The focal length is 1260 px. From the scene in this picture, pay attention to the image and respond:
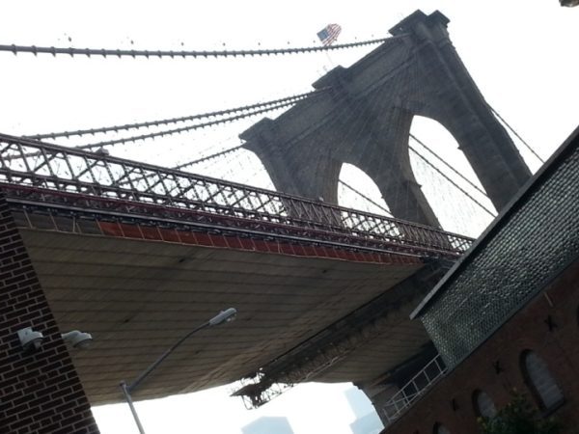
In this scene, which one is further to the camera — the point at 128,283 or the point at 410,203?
the point at 410,203

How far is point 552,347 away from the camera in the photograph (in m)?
32.0

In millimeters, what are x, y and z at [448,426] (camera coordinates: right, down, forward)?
(4711, 6232, 37426)

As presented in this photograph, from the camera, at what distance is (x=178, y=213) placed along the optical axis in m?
37.4

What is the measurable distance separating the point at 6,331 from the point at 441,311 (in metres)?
29.3

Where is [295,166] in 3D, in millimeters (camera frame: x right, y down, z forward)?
(369, -2988, 74101)

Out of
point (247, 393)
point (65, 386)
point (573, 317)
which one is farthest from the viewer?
point (247, 393)

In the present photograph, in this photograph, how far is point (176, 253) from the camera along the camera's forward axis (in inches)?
1483

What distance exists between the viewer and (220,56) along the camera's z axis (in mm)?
61898

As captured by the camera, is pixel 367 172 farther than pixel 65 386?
Yes

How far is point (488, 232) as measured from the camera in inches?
1432

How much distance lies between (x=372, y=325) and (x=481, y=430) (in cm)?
2679

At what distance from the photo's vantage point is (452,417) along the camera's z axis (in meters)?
37.2

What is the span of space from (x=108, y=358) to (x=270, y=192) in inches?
342

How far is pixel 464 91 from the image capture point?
226 feet

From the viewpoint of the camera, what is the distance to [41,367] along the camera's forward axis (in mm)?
12048

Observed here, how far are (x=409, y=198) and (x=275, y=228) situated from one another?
86.8 ft

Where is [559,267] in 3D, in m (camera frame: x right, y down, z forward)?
(6.98, 1.31, 32.71)

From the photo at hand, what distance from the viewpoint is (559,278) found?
31023 mm

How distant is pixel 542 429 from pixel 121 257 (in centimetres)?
1288

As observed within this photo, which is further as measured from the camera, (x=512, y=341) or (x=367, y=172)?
(x=367, y=172)

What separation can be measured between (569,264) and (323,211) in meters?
23.0

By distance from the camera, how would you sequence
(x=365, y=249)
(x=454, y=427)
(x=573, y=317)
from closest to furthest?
1. (x=573, y=317)
2. (x=454, y=427)
3. (x=365, y=249)
